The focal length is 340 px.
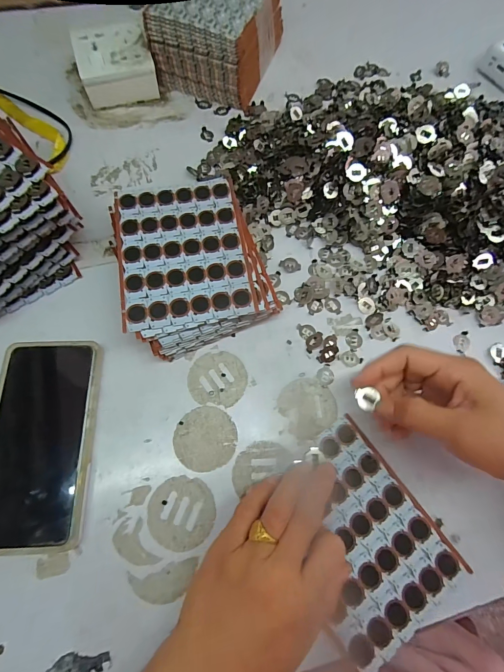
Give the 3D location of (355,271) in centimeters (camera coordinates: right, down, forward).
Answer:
(10.9, -6.9, 36.1)

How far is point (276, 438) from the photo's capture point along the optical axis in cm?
29.8

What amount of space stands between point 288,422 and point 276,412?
0.01 m

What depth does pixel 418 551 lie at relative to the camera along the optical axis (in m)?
0.27

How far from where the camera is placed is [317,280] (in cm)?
35.1

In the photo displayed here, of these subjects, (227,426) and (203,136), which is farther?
(203,136)

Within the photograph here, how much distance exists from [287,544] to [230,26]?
509 mm

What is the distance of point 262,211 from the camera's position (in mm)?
371

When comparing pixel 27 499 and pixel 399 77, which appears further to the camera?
pixel 399 77

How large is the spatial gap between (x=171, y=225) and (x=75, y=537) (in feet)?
0.90

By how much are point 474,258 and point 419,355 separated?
0.16 meters

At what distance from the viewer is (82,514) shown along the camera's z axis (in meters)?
0.27

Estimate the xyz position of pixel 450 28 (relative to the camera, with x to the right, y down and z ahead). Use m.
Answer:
(0.301, -0.467, 0.517)

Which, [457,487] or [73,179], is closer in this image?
[457,487]

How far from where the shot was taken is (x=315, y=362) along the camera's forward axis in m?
0.33

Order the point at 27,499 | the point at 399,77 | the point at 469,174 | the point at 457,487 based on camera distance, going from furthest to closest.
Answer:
the point at 399,77 > the point at 469,174 > the point at 457,487 > the point at 27,499

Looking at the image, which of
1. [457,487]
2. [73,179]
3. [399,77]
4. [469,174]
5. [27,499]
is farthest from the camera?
[399,77]

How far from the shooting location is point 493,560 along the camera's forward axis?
27.3 cm

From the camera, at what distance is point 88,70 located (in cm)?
39.8

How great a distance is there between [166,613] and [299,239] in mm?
354

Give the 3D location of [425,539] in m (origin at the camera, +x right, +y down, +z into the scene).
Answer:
(0.140, 0.164, 0.273)

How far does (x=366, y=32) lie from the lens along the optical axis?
50.7 cm

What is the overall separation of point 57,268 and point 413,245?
0.36m
